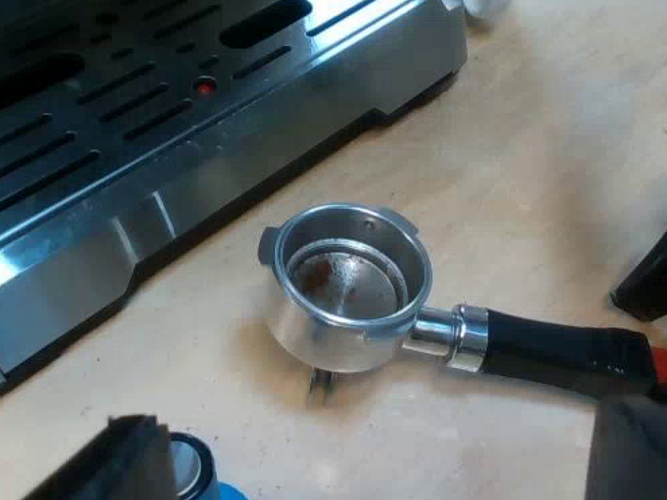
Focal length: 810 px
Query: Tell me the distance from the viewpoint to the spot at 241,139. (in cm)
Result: 36.0 cm
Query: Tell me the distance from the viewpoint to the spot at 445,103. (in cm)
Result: 46.8 cm
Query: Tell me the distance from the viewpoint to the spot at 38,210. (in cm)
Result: 31.6 cm
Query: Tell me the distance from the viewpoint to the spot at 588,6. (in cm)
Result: 54.5 cm
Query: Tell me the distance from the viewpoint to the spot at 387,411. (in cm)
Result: 33.0 cm
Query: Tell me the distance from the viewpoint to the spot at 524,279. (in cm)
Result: 38.3 cm
